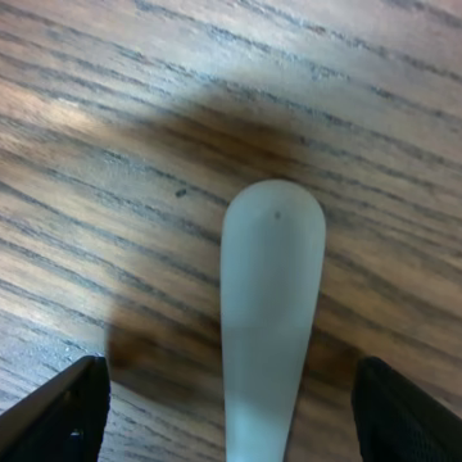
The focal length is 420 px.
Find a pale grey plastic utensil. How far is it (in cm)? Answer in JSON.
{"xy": [273, 220], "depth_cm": 9.4}
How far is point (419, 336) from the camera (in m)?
0.098
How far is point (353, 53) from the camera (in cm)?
8.7
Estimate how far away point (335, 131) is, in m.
0.090
